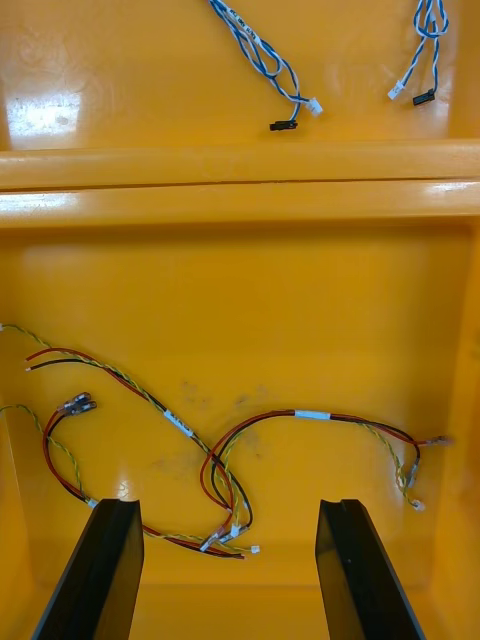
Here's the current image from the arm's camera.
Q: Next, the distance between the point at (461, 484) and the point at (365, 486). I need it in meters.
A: 0.060
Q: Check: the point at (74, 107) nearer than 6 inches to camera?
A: no
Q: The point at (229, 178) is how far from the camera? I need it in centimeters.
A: 16.5
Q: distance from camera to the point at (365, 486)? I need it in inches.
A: 10.7
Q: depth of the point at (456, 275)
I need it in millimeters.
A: 237
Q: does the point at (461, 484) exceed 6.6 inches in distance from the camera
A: yes
